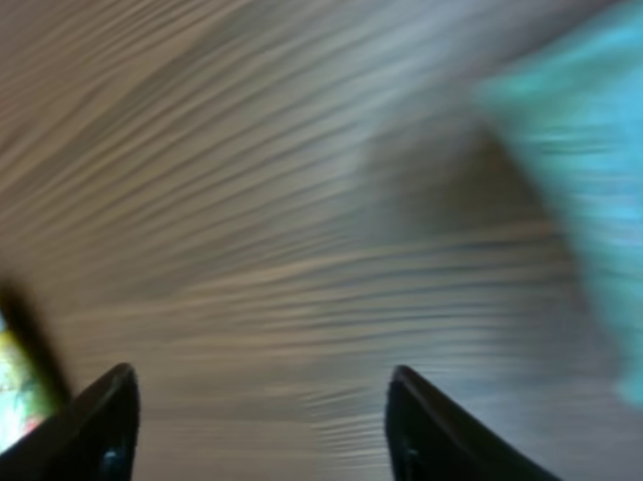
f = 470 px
| left-right and up-down from the gripper axis to the pale green soft packet at 609,106 | 12 cm to the right; 4 cm up |
| jaw tips to the pale green soft packet at 609,106 forward along the approach axis | 10 cm |
